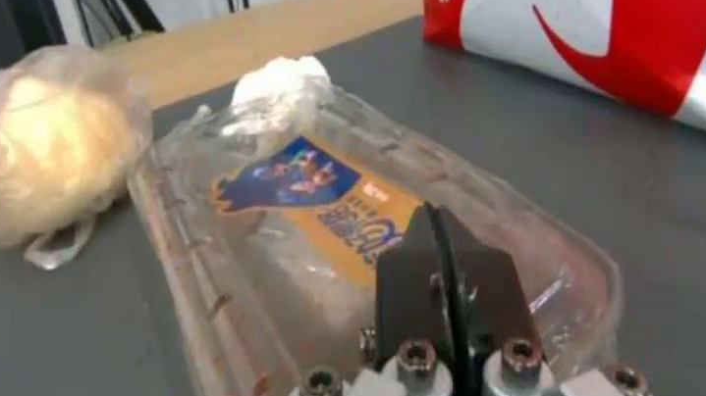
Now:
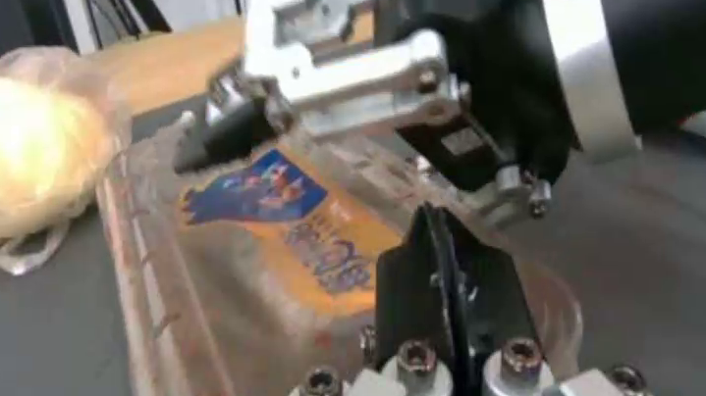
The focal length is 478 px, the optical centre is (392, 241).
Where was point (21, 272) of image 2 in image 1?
[53, 267]
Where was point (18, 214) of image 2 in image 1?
[49, 209]
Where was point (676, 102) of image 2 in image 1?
moved
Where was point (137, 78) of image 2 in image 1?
[145, 76]
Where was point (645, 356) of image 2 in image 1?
[673, 321]
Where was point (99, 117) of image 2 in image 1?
[121, 112]
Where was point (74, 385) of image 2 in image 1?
[119, 371]
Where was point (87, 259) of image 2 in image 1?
[118, 251]
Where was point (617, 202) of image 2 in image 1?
[634, 179]
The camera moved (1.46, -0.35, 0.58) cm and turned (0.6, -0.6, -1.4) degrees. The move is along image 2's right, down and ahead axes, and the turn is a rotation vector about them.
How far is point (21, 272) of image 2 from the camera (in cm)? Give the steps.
Same point in image 1: (53, 267)
Lens distortion: small
With the camera's turn undone = (53, 267) rotated by (-0.6, 0.6, 1.4) degrees = (60, 264)
Disparity in x = 60 - 21 = 39 px
Pixels from centre = 60 - 392 = -332 px
Depth = (focal length * move right - pixels from centre * move ahead) / disparity = (478 * 1.46 - (-332) * 0.58) / 39 = (697.88 - (-192.56)) / 39 = 890.44 / 39 = 22.8 cm
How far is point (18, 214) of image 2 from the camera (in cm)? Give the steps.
Same point in image 1: (49, 209)
Lens distortion: small, but non-square pixels can throw off triangulation
Depth by eye: about 22.5 cm
